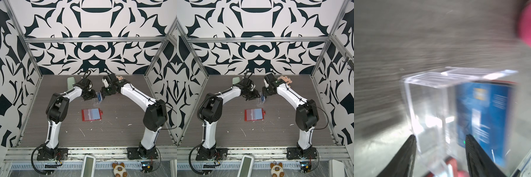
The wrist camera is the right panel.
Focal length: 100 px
If the gripper were to line up with the blue card at <483, 113>, would it shift left or right? -> right
Say the depth of the blue card at <483, 113>. In mm, please. Roughly is fine. -> ~100 mm
how about the blue card at <483, 113>, up or down from the tool axis in the gripper cam? -> up
